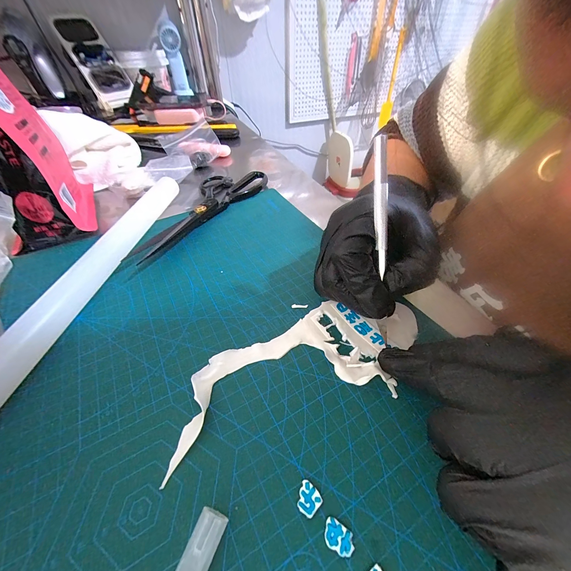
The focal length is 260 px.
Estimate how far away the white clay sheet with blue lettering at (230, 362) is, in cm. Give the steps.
Opposite edges: (159, 489), (413, 313)
Real size ≈ 21.2 cm
Size in the image = √((413 − 159)² + (489 − 313)²) = 309 px
Distance from the camera = focal length × real size ÷ size in the image = 260 × 21.2 ÷ 309 = 17.8 cm
